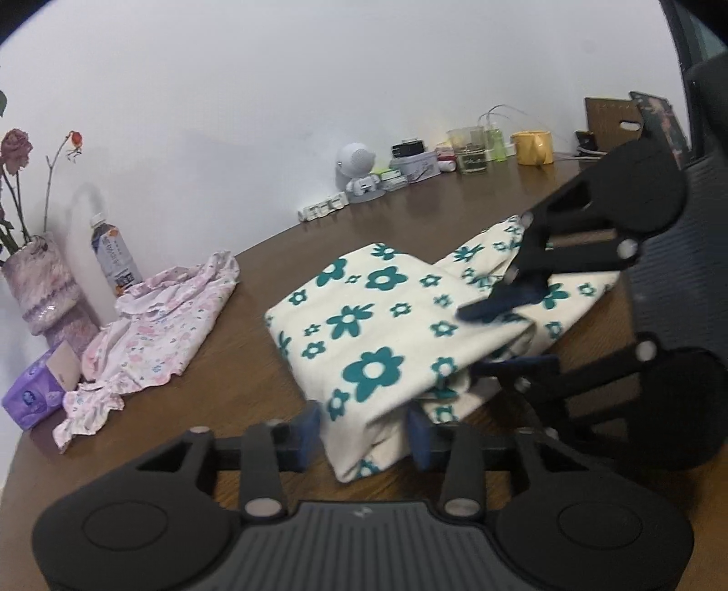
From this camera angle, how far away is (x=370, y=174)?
701mm

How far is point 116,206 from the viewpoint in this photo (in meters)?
0.486

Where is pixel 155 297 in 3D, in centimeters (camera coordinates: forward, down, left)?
(46.3, -5.0, 33.0)

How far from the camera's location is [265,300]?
1.304 feet

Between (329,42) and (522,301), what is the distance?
78.2 cm

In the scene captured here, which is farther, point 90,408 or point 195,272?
point 195,272

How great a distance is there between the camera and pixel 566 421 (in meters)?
0.123

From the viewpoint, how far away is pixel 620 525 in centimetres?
4.3

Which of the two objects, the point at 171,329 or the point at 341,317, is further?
the point at 171,329

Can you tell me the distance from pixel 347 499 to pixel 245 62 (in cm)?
75.8

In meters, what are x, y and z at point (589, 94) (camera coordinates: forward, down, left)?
(0.976, -1.043, -1.004)

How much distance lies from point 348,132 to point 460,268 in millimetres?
573

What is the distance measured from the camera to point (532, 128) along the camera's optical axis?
96.3 cm

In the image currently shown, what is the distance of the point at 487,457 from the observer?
0.090 m

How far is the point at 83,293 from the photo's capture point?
1.624 feet

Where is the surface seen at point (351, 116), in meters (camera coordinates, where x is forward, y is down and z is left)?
(0.667, -0.488, 0.030)

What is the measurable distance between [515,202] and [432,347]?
40.9 centimetres

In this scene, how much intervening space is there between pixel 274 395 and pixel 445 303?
14.2cm

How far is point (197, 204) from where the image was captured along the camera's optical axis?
1.891 ft

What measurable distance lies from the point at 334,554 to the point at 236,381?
0.250 m

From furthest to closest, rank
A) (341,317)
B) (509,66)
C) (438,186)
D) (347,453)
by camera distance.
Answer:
1. (509,66)
2. (438,186)
3. (341,317)
4. (347,453)

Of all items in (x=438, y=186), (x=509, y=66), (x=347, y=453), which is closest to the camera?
(x=347, y=453)

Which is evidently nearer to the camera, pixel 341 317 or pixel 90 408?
pixel 341 317
